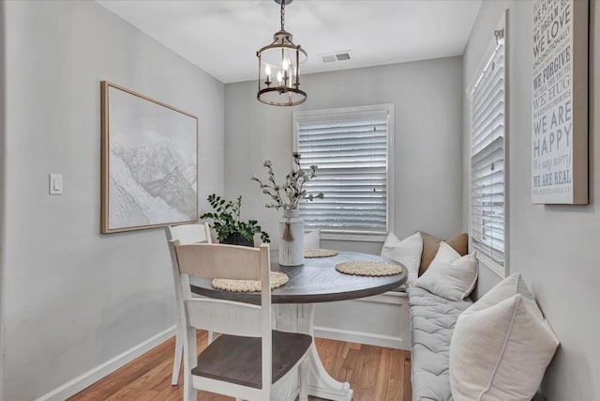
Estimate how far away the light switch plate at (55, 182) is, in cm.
197.9
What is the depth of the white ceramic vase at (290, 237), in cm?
199.2
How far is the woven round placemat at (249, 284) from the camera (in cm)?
149.8
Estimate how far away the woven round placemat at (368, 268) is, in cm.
185.5
